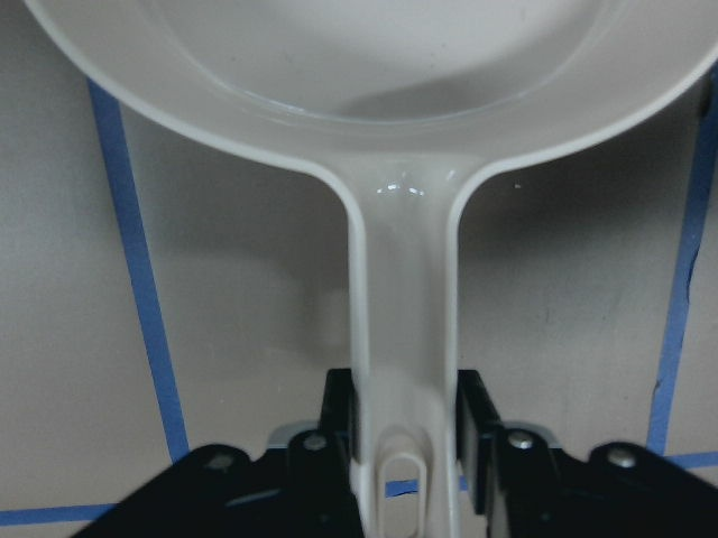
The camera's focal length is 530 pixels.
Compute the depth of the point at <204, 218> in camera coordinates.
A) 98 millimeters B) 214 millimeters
B)
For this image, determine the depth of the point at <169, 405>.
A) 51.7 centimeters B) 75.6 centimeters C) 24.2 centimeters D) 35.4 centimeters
C)
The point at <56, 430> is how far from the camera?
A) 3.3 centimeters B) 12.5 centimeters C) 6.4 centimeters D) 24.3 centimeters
D)
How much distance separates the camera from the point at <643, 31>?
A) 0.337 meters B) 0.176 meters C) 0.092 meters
B)
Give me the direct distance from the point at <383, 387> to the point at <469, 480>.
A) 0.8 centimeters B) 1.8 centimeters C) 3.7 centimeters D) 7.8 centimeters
C)
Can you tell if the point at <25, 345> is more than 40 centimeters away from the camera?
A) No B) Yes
A)
